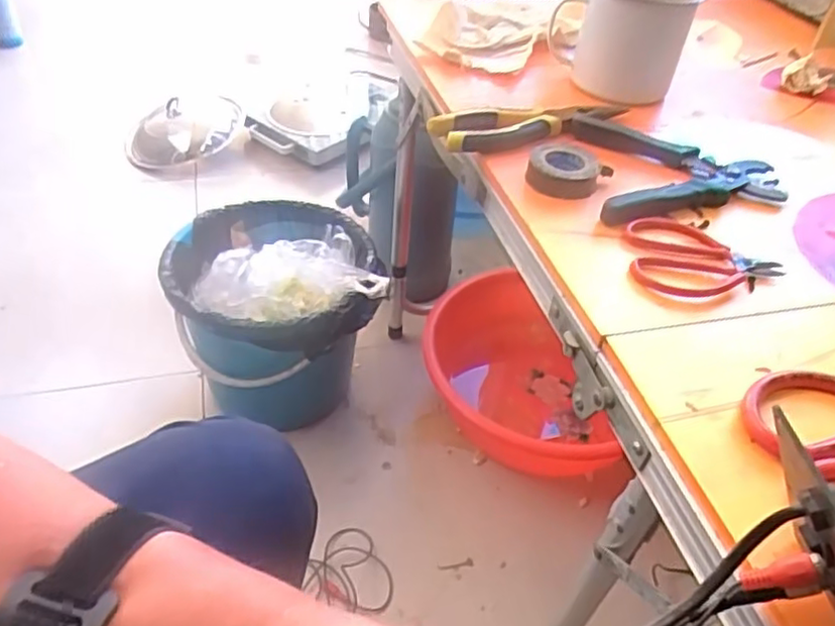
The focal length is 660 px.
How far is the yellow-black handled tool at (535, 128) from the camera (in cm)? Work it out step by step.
Opposite edges: (427, 119), (624, 112)
Real size across the line of sight ≈ 16.7 cm
Apparent size = sqrt((624 - 427)^2 + (119 - 112)^2) = 197 px
Depth = focal length * real size / apparent size = 660 * 16.7 / 197 = 55.9 cm
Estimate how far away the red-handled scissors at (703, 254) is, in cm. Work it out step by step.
Opposite edges: (626, 225), (780, 276)
Real size across the line of sight ≈ 10.8 cm
Apparent size = sqrt((780 - 626)^2 + (276 - 225)^2) = 162 px
Depth = focal length * real size / apparent size = 660 * 10.8 / 162 = 44.0 cm
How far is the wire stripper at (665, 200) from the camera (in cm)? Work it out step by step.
Opposite edges: (571, 134), (787, 193)
Real size across the line of sight ≈ 17.5 cm
Apparent size = sqrt((787 - 571)^2 + (193 - 134)^2) = 224 px
Depth = focal length * real size / apparent size = 660 * 17.5 / 224 = 51.6 cm
